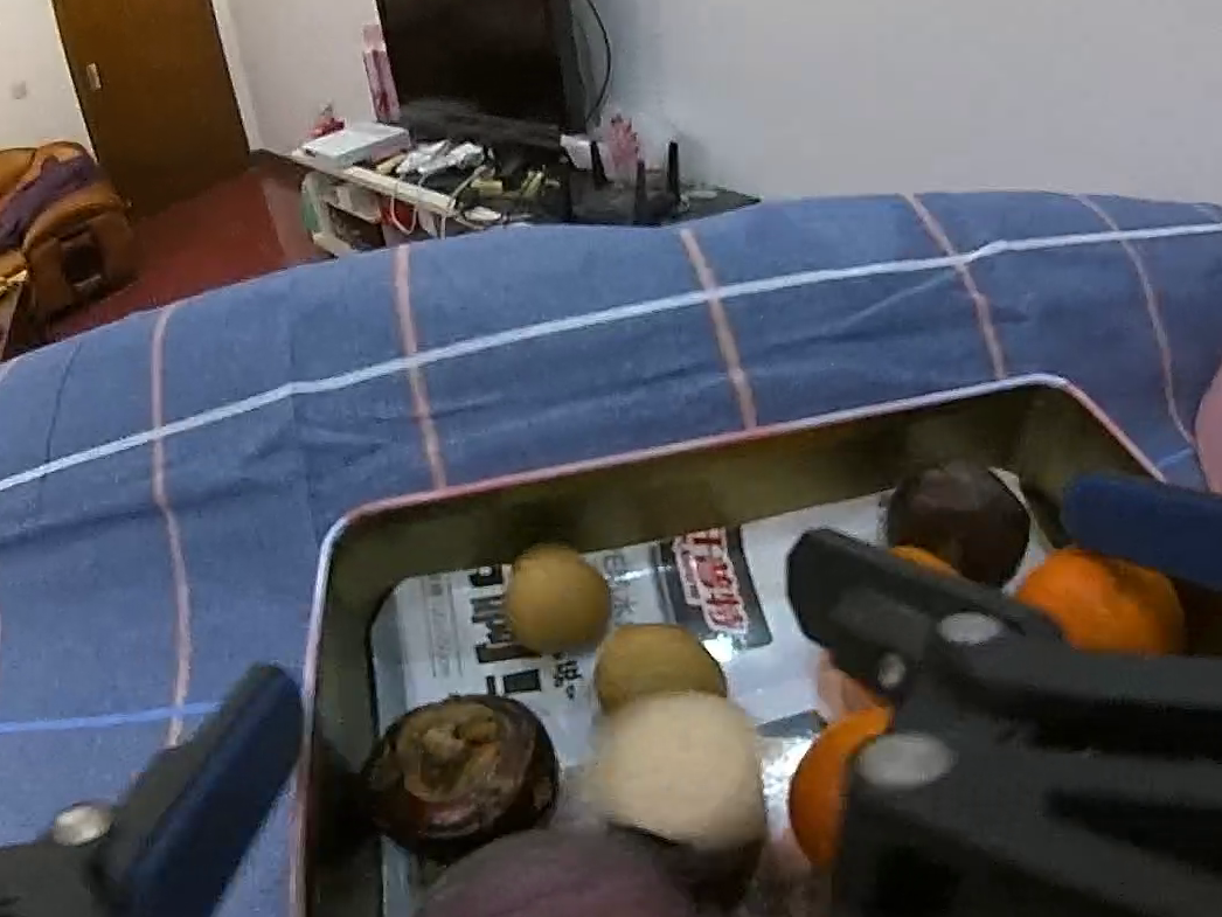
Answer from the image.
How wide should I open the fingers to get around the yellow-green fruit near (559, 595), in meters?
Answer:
0.025 m
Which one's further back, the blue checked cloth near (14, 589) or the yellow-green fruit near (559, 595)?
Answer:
The blue checked cloth
